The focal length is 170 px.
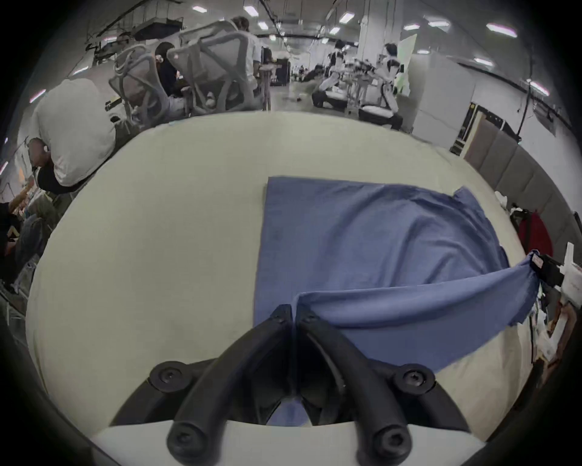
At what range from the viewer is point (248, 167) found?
329mm

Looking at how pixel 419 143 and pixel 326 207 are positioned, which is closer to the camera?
pixel 326 207

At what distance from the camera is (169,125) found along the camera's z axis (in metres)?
0.60

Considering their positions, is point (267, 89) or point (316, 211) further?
point (267, 89)

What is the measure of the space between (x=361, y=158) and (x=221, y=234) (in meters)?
0.38

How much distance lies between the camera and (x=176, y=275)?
0.18 meters

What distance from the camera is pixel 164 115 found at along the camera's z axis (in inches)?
35.62

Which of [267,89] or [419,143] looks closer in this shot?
[419,143]

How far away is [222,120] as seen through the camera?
0.56 meters

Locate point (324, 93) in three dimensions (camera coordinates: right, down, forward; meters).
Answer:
(0.628, -2.626, 2.510)

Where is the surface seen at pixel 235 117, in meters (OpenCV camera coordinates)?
(-0.234, -0.483, 0.588)

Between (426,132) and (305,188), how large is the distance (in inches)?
129.98

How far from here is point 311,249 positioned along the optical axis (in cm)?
20.7

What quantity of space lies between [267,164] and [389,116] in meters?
2.77

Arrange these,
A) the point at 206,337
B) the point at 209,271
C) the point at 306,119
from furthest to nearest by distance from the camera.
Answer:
the point at 306,119 > the point at 209,271 > the point at 206,337

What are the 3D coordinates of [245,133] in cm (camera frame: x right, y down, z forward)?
(-14.0, -30.1, 45.5)

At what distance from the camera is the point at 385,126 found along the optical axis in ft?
6.86

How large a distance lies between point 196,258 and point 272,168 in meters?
0.22

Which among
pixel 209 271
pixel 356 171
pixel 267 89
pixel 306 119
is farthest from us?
pixel 267 89

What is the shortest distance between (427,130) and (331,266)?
11.120ft

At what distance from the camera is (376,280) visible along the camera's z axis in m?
0.18

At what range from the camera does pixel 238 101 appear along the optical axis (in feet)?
2.91
